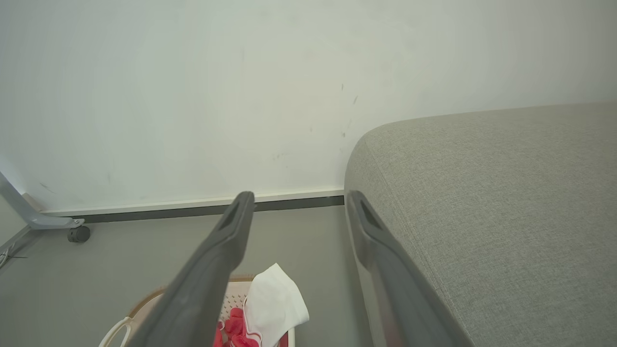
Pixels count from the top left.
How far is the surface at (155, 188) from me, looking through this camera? That's 75.6 centimeters.
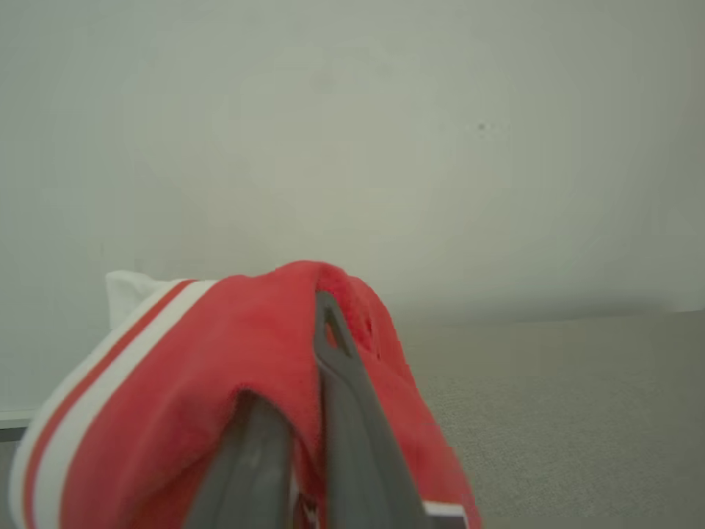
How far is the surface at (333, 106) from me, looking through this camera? That's 34.8 centimeters.
